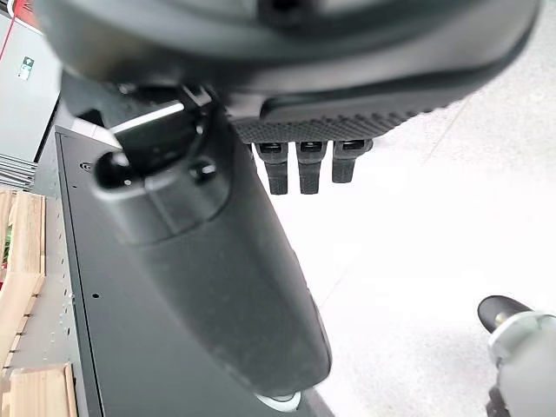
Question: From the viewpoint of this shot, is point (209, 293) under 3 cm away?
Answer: no

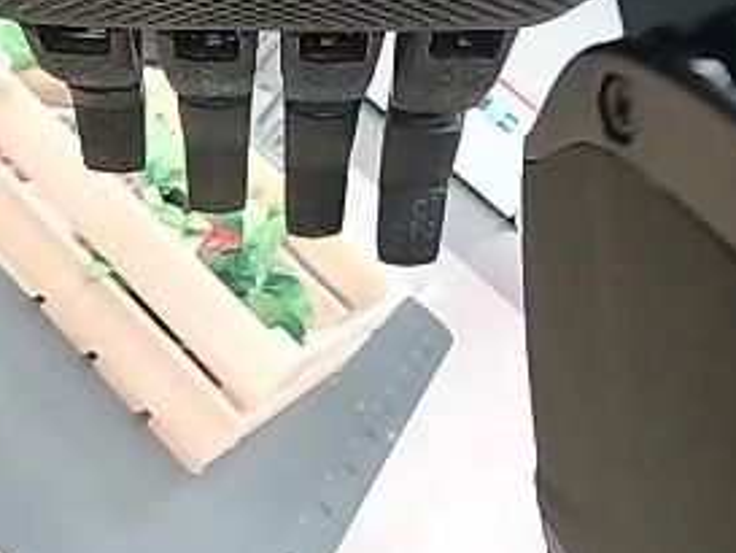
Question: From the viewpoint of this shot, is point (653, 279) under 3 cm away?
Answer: no

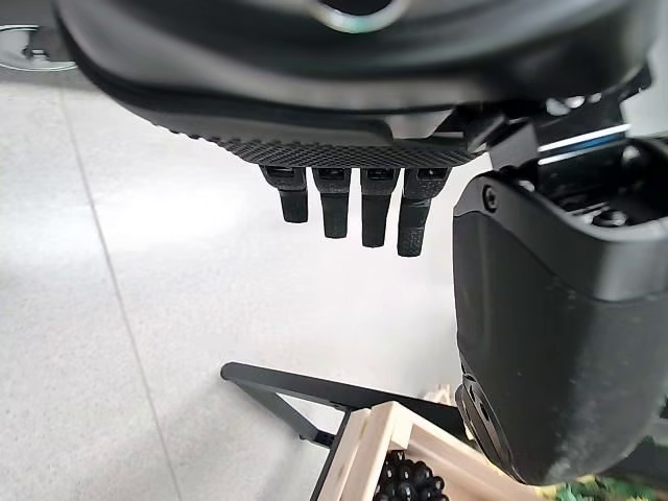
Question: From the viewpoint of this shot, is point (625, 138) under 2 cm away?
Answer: no

